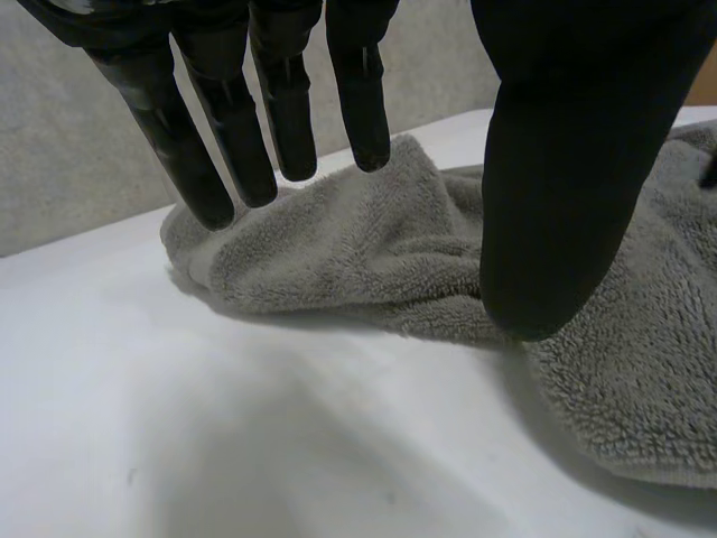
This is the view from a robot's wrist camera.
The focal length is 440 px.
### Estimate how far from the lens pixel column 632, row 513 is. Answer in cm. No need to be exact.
Around 14 centimeters

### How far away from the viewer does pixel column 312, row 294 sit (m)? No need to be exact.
Around 0.27 meters

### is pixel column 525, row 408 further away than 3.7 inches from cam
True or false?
True

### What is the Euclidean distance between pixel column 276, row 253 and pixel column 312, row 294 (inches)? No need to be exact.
Around 2 inches

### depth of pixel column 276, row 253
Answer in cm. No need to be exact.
Around 30 centimeters

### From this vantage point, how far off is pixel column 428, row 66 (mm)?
Around 854 millimeters

